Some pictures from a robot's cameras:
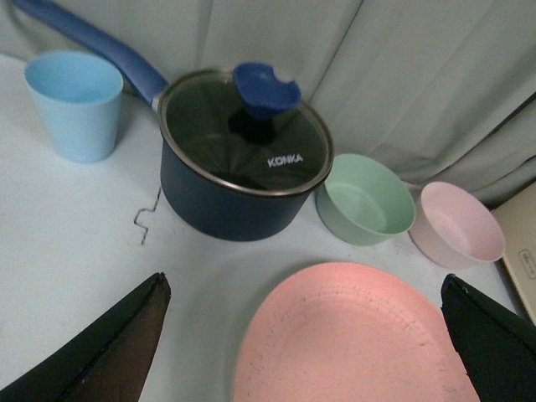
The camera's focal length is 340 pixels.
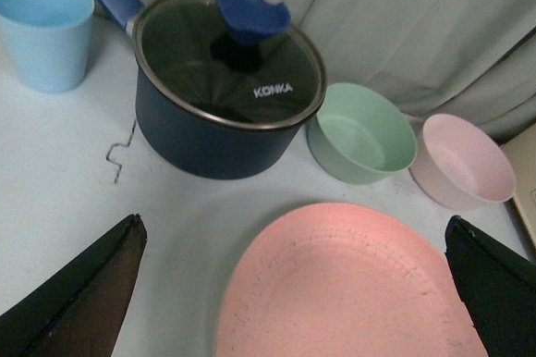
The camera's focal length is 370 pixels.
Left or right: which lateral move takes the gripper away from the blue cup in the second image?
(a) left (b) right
(b)
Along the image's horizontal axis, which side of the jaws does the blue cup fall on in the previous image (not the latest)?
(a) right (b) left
(b)
